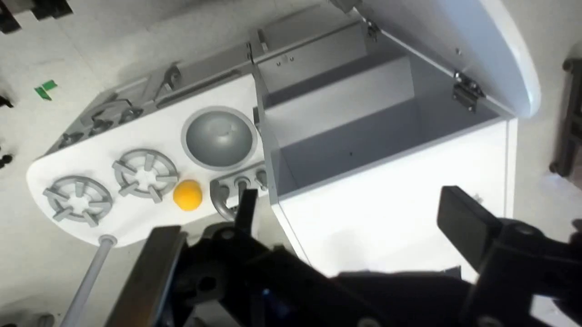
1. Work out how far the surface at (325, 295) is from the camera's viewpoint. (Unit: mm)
Looking through the camera, the surface at (325, 295) is about 76 mm away.
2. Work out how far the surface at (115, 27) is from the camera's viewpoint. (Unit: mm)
Looking through the camera, the surface at (115, 27) is about 986 mm away.
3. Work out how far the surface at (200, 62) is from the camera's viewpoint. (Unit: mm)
Looking through the camera, the surface at (200, 62) is about 904 mm away.
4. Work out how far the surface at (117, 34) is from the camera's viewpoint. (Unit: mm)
Looking through the camera, the surface at (117, 34) is about 997 mm away.
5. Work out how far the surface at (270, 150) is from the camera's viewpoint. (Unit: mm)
Looking through the camera, the surface at (270, 150) is about 442 mm away.
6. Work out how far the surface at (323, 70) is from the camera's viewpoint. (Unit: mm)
Looking through the camera, the surface at (323, 70) is about 714 mm away.
